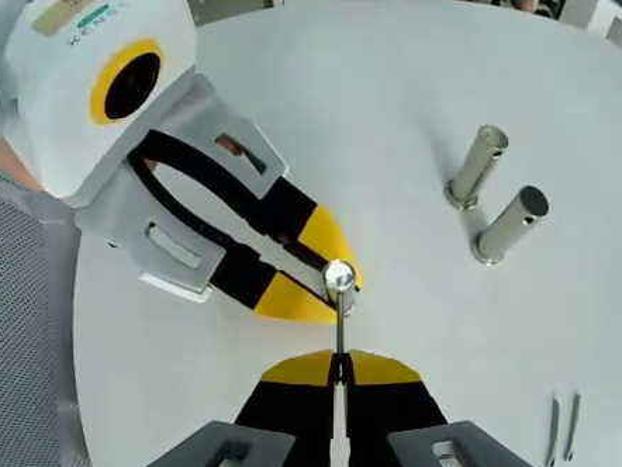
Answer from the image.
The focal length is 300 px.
I'd like the distance from the camera to the spot at pixel (366, 18).
a. 15.8cm
b. 32.6cm
c. 67.2cm
d. 7.7cm

b.

Please tell me the depth of the spot at pixel (183, 44) as seen from the camera.
a. 10.4cm
b. 7.3cm

b.

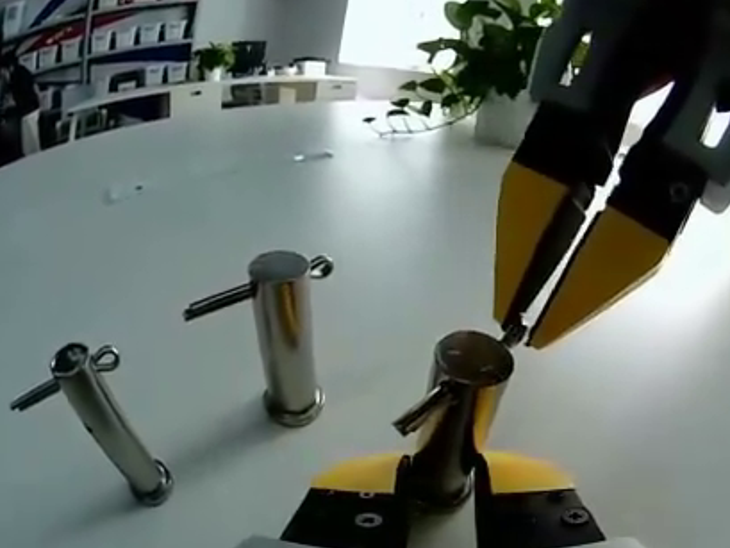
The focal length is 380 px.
I'd like the distance from the camera to the spot at pixel (345, 199).
a. 34.9cm
b. 60.0cm

a.

Please tell me the depth of the spot at pixel (641, 365) as seen from the camera.
a. 8.6cm
b. 17.1cm
c. 33.9cm

b.

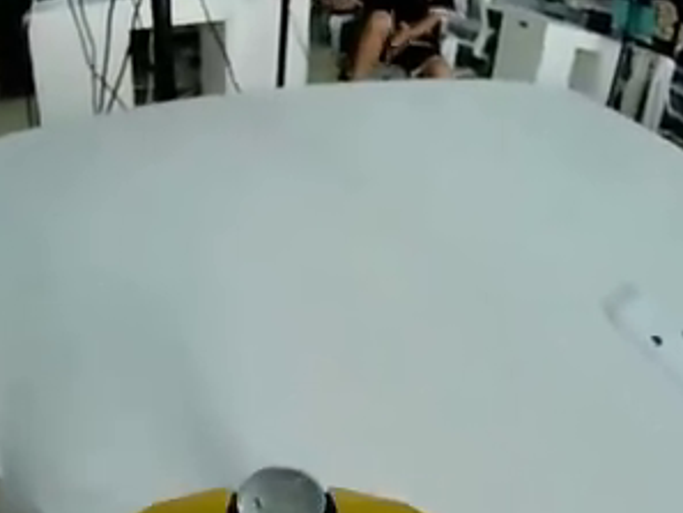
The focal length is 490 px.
I'd like the distance from the camera to the spot at pixel (148, 123).
a. 30.4cm
b. 21.1cm
c. 44.0cm

c.

Please tell me the depth of the spot at pixel (497, 249) as seen from the camera.
a. 8.4cm
b. 32.1cm
c. 62.6cm
d. 16.5cm

b.

